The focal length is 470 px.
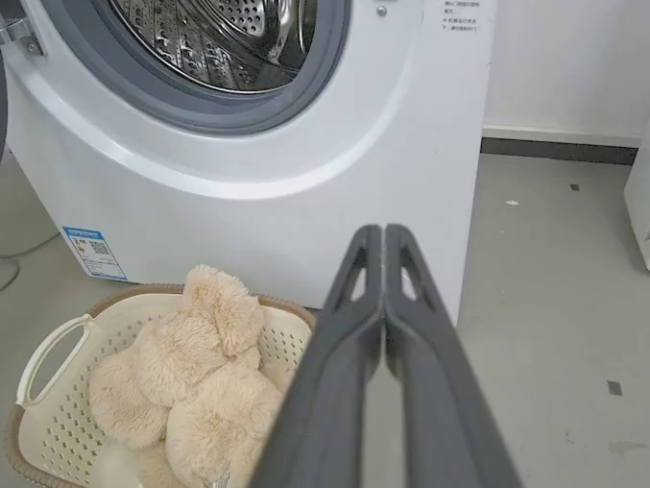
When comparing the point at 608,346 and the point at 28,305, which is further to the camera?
the point at 28,305

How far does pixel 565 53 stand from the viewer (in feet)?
2.685

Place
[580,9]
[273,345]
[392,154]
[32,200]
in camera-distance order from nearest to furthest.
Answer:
[392,154] → [273,345] → [580,9] → [32,200]

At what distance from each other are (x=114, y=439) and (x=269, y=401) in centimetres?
19.1

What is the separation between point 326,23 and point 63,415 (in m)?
0.504

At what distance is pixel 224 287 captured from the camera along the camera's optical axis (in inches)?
21.87

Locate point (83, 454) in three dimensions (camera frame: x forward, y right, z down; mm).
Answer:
(560, -266, 232)

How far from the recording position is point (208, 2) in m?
0.830

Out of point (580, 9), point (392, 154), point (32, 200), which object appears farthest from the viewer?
point (32, 200)

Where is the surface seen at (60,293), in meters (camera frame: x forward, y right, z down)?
(0.858, -0.451, 0.082)

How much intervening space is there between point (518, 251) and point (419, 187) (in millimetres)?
384

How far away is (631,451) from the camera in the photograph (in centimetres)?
54.4

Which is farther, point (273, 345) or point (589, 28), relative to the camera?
point (589, 28)

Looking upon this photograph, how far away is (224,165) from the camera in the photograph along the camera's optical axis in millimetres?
590

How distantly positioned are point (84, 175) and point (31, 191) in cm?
55.8

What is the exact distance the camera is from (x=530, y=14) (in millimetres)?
793

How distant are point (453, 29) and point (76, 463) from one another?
590 mm

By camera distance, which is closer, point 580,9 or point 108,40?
point 108,40

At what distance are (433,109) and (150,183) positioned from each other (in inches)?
15.00

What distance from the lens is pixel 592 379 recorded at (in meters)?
0.615

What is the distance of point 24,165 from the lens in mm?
677

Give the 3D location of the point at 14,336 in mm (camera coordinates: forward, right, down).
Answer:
(797, -487, 144)

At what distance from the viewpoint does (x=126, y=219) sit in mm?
694
